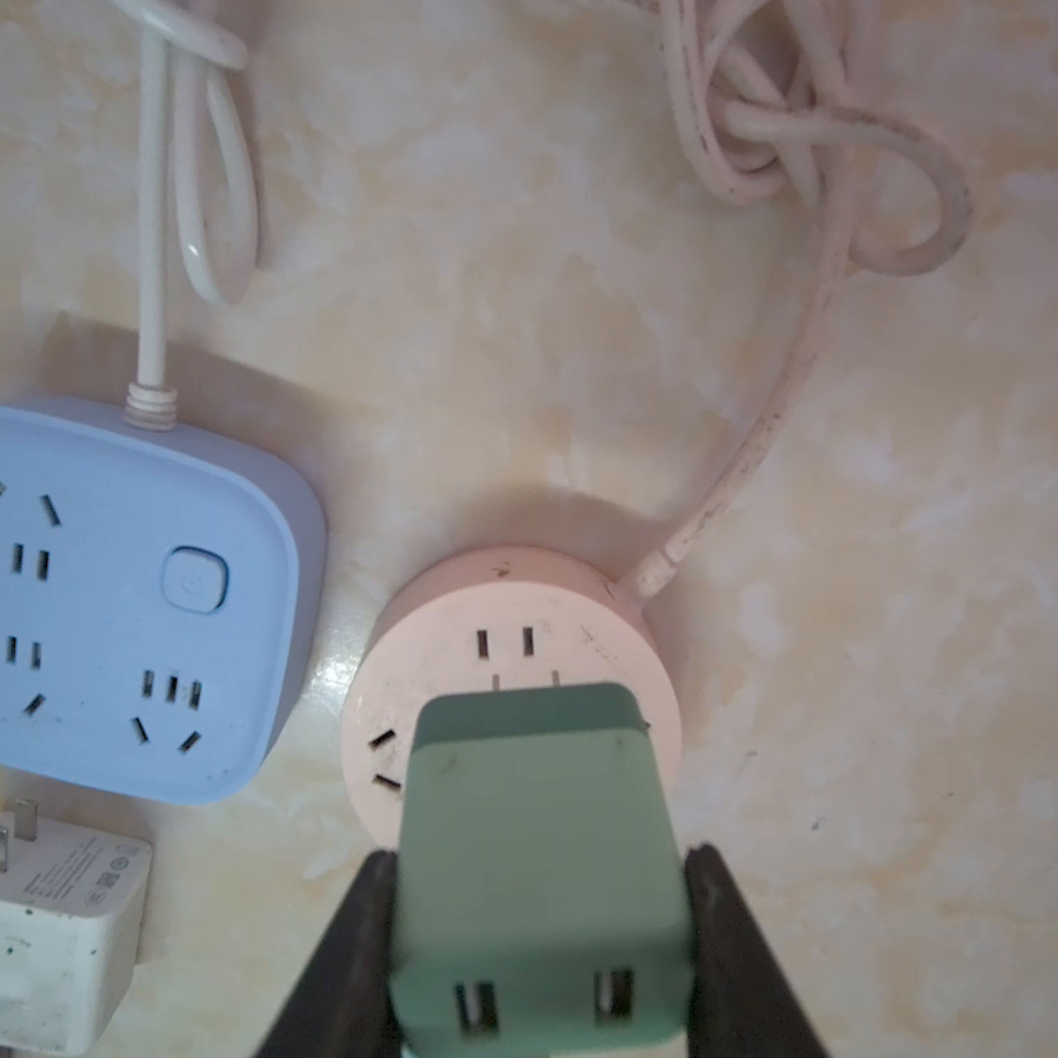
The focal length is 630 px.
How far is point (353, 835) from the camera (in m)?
0.225
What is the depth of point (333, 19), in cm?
16.0
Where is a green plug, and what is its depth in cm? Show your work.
Pixel: (545, 913)
Endpoints: (397, 885), (680, 863)
Apparent size = √((680 − 397)² + (885 − 863)²) = 284 px
Physical size ≈ 3.7 cm
Depth = focal length × physical size / apparent size = 630 × 3.7 / 284 = 8.2 cm
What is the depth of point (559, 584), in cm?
17.4
